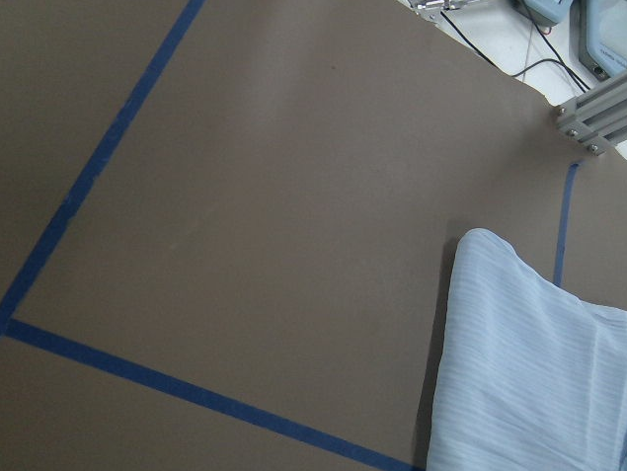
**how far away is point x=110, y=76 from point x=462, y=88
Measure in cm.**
32 centimeters

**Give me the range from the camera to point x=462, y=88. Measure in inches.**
18 inches

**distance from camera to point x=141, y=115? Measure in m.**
0.32 meters

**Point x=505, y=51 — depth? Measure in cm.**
68 centimeters

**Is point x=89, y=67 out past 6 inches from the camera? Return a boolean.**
true

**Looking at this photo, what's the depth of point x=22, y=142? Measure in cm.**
28 centimeters

